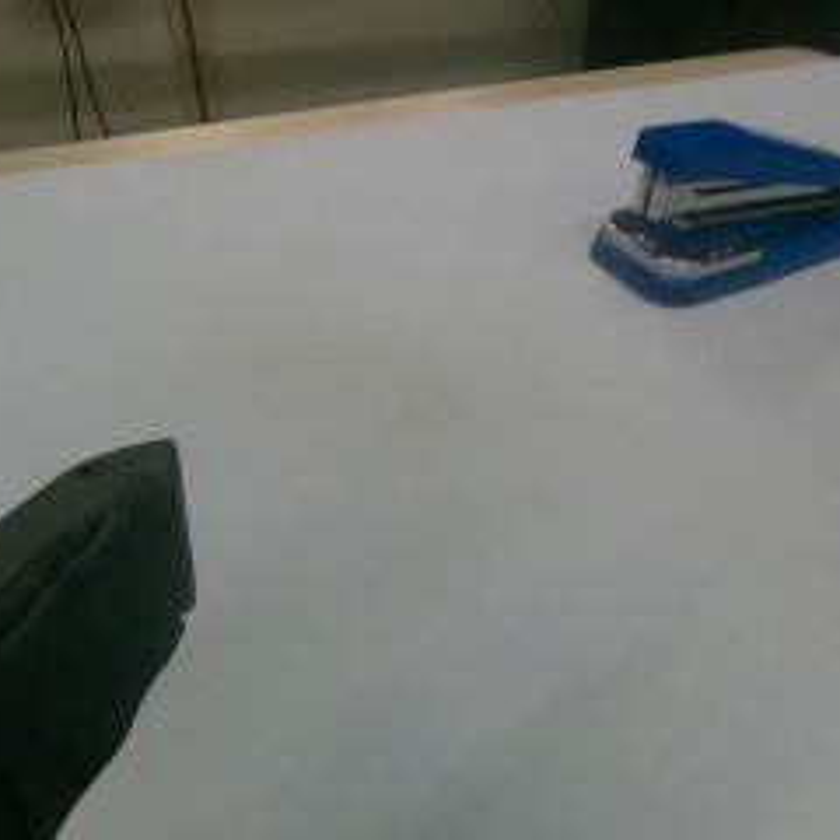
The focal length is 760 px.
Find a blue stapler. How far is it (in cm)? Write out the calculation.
Position in the image: (747, 211)
Edges: (698, 123), (750, 286)
Span in pixels = √((750 − 698)² + (286 − 123)²) = 171 px
Physical span ≈ 6.7 cm
Distance = focal length × physical span ÷ span in pixels = 760 × 6.7 ÷ 171 = 29.8 cm
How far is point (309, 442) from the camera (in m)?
0.228
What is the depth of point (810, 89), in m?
0.520
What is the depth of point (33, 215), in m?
0.333
